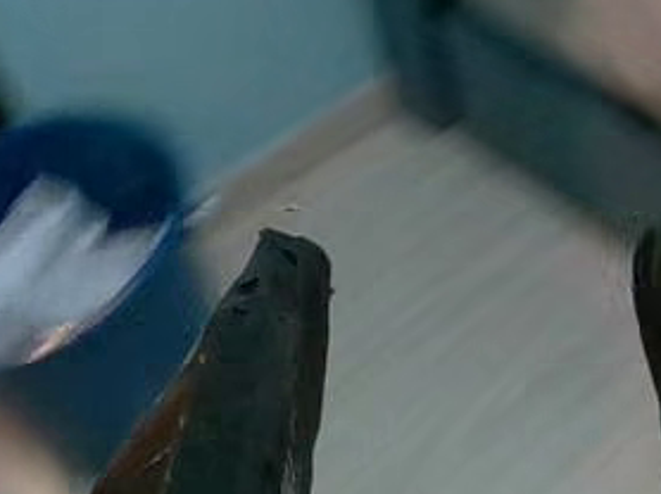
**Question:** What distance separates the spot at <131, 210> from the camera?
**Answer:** Roughly 102.6 centimetres.

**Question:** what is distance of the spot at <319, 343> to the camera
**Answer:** It's roughly 9.4 centimetres from the lens.

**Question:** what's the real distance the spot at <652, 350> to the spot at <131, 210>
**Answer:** Close to 95.7 centimetres.

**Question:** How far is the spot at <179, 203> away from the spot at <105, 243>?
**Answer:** Estimated: 19.2 centimetres.

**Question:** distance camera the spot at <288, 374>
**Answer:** It's roughly 8.0 centimetres from the lens.

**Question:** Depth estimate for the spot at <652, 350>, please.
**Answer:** That's 10.1 centimetres.

